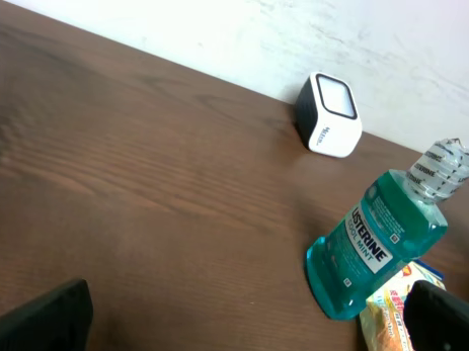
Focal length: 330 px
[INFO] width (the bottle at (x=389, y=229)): 2.4in.
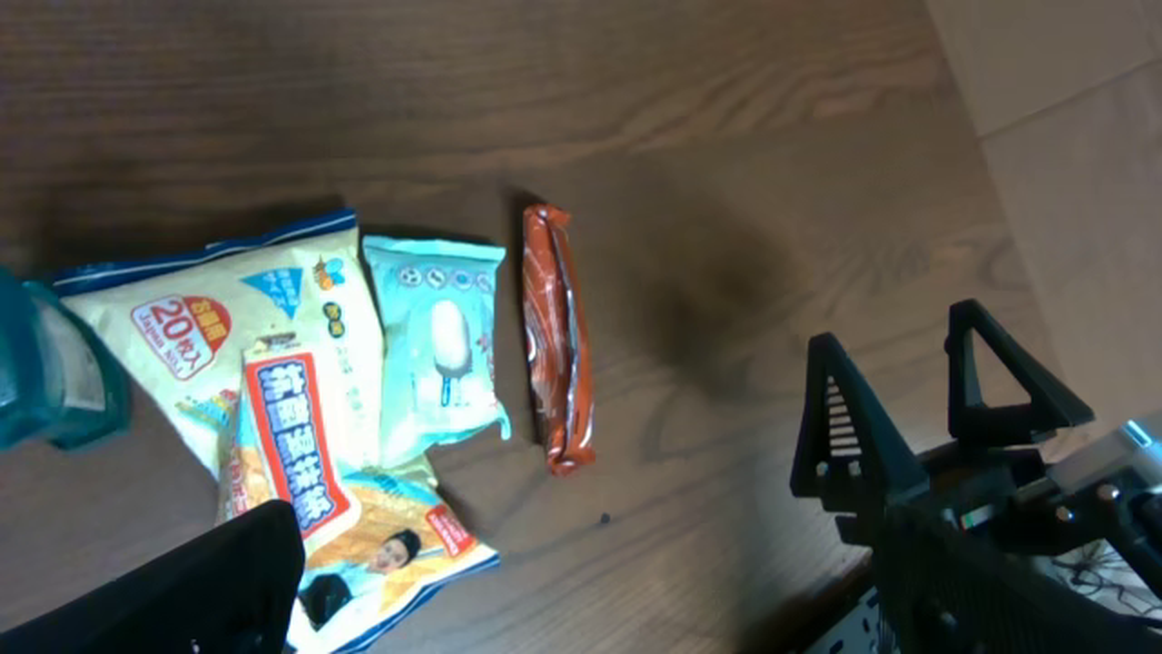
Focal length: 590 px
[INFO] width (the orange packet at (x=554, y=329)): 1.6in.
